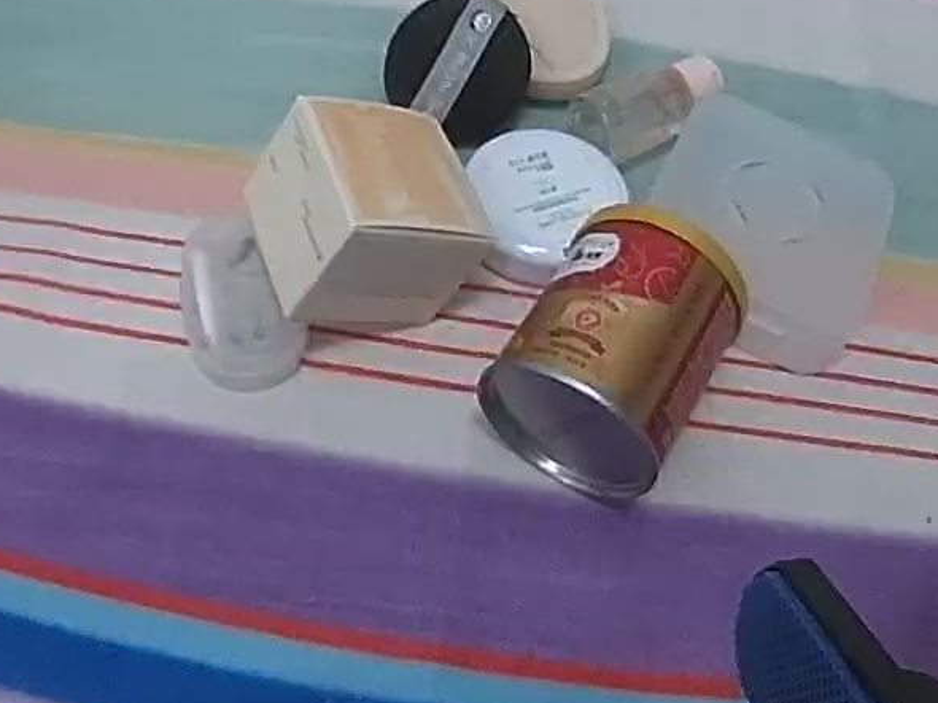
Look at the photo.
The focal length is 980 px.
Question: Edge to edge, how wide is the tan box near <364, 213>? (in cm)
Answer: 6.4 centimetres

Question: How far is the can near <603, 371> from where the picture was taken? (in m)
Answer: 0.231 metres

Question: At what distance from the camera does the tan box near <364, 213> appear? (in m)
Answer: 0.256 metres

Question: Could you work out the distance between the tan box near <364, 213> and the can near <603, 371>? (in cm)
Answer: 7.4 centimetres

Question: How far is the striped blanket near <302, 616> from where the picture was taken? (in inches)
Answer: 10.0 inches

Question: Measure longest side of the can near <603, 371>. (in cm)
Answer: 8.2 centimetres

